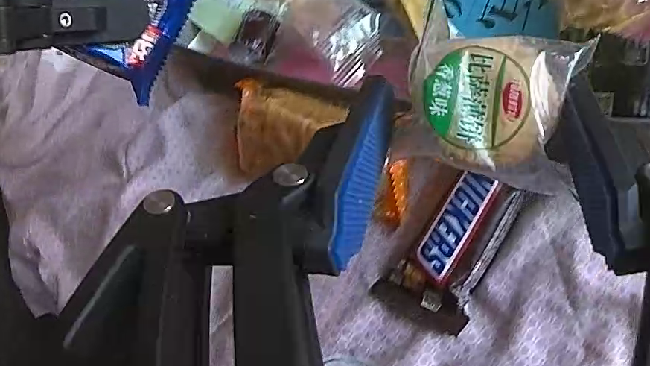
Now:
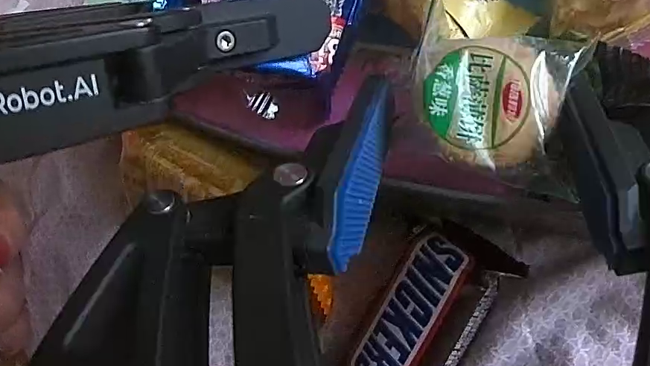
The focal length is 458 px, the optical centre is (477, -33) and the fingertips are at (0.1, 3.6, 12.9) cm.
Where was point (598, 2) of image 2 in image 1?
[592, 9]
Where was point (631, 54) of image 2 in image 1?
[611, 34]
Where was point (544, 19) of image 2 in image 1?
[556, 23]
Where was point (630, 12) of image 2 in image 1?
[614, 16]
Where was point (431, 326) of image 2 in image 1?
[478, 217]
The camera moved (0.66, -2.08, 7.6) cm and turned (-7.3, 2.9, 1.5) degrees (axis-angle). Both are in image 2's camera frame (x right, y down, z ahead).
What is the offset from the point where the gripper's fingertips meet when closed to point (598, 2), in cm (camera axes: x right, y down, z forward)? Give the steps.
Match in image 1: (592, 9)
Lens distortion: small
Corrected for the turn = (592, 9) rotated by (7.3, -2.9, -1.5) degrees = (568, -52)
Parallax in y = -52 − 2 = -54 px
Pixels from centre = -52 − (-33) = -19 px
Depth = (focal length × move down − pixels from centre × move ahead) ÷ parallax = (458 × (-2.08) − (-19) × 7.6) ÷ (-54) = (-952.64 − (-144.4)) ÷ (-54) = -808.24 ÷ (-54) = 15.0 cm
Right of the camera = (x − centre x) × depth ÷ focal length = (598 − 477) × 15.0 ÷ 458 = 4.0 cm
Down from the camera = (y − centre y) × depth ÷ focal length = (2 − (-33)) × 15.0 ÷ 458 = 1.1 cm
From the fingertips = (right, down, depth) − fingertips = (4.0, 1.1, 15.0) − (0.1, 3.6, 12.9) = (3.9, -2.5, 2.1) cm
Between the fingers? no
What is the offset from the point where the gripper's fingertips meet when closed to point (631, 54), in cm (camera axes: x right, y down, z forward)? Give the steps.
Match in image 1: (611, 34)
Lens distortion: small
Corrected for the turn = (611, 34) rotated by (7.3, -2.9, -1.5) degrees = (586, -28)
Parallax in y = -28 − 54 = -82 px
Pixels from centre = -28 − (-33) = 5 px
Depth = (focal length × move down − pixels from centre × move ahead) ÷ parallax = (458 × (-2.08) − 5 × 7.6) ÷ (-82) = (-952.64 − 38) ÷ (-82) = -990.64 ÷ (-82) = 12.1 cm
Right of the camera ≈ 4.3 cm
Down from the camera ≈ 2.4 cm
From the fingertips = (right, down, depth) − fingertips = (4.3, 2.4, 12.1) − (0.1, 3.6, 12.9) = (4.2, -1.2, -0.8) cm
Between the fingers? maybe
